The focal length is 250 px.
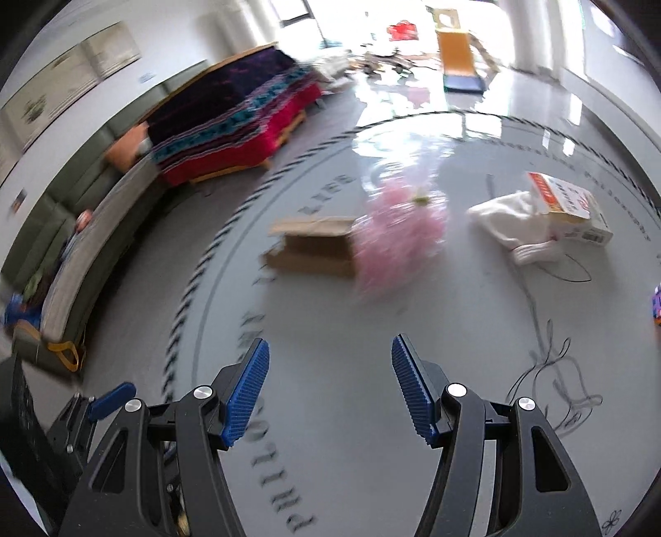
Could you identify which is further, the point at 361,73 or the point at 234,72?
the point at 361,73

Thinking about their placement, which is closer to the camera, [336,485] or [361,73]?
[336,485]

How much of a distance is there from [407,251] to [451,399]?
14.4cm

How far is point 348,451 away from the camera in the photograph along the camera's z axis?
149mm

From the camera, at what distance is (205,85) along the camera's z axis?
0.817m

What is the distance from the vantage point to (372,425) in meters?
0.155

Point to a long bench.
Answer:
(95, 248)

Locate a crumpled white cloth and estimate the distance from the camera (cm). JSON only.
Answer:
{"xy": [512, 223], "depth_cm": 18.0}

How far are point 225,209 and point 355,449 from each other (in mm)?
1265

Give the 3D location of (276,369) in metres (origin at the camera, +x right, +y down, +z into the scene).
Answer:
(-0.046, 0.077, 0.201)

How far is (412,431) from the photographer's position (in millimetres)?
145

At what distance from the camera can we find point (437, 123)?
0.342 m

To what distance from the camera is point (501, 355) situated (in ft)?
0.494

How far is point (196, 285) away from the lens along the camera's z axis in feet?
0.953

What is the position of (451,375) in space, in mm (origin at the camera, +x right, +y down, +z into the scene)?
(86, 69, 157)

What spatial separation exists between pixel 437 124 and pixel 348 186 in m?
0.214

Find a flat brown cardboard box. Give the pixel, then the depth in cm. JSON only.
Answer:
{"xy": [314, 248], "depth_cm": 23.2}

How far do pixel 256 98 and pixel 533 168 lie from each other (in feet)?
4.160

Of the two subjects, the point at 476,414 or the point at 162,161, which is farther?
the point at 162,161

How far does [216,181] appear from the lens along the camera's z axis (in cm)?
143.6
